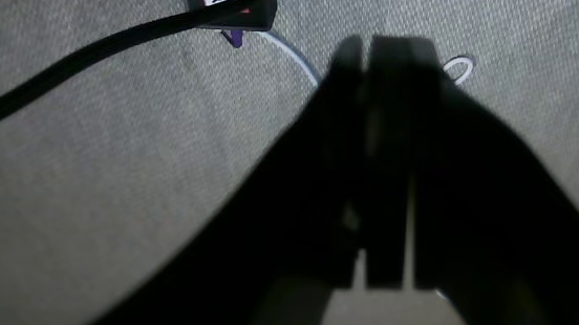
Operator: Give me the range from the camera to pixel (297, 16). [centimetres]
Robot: From the lens, pixel (297, 16) is about 63.9 centimetres away.
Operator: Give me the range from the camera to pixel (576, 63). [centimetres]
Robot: From the lens, pixel (576, 63) is about 63.4 centimetres away.
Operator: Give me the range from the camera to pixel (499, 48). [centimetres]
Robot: From the lens, pixel (499, 48) is about 63.4 centimetres away.
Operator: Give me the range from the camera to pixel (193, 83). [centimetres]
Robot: From the lens, pixel (193, 83) is about 72.3 centimetres away.
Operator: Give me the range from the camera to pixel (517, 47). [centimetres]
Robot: From the lens, pixel (517, 47) is about 62.8 centimetres away.
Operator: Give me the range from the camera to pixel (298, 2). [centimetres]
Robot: From the lens, pixel (298, 2) is about 62.8 centimetres away.
